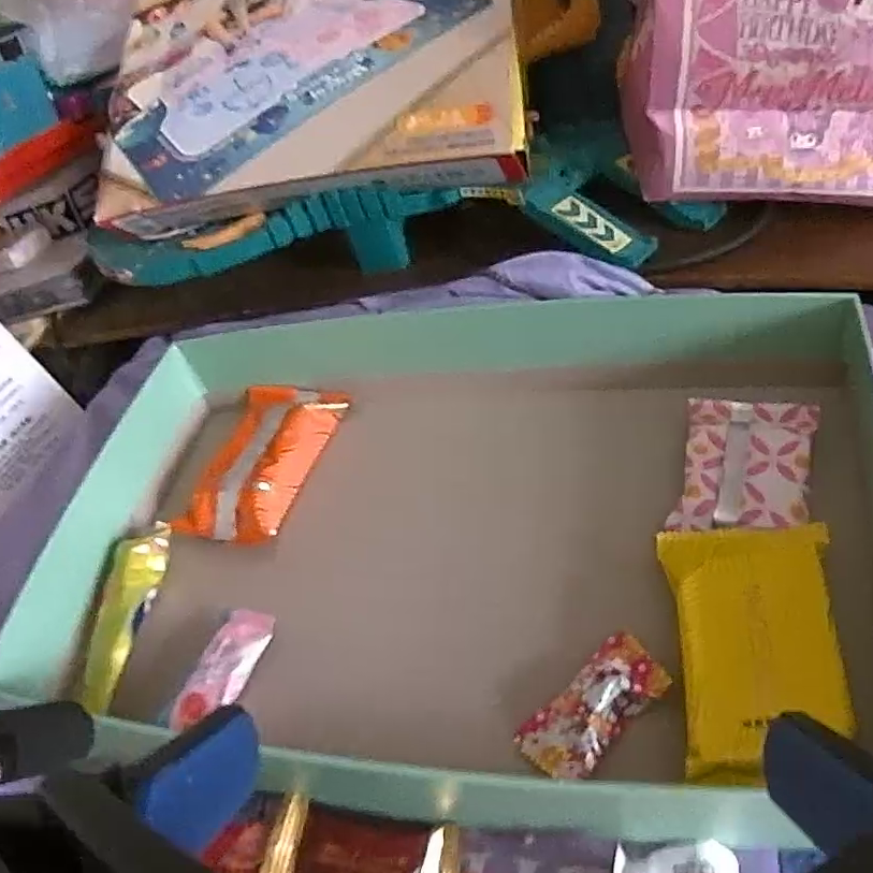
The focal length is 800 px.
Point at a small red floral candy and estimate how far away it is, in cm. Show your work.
Location: (592, 703)
Edges: (567, 687), (618, 738)
Size in the image = √((618 − 567)² + (738 − 687)²) = 72 px
Physical size ≈ 2.8 cm
Depth = focal length × physical size / size in the image = 800 × 2.8 / 72 = 31.1 cm
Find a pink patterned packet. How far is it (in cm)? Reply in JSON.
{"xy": [747, 465], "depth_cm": 34.8}
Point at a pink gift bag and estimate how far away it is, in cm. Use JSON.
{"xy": [801, 19], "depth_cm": 36.2}
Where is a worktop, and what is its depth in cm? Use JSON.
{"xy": [855, 256], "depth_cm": 45.6}
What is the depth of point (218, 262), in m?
0.51
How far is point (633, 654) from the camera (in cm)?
30.3
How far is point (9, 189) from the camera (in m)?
0.53
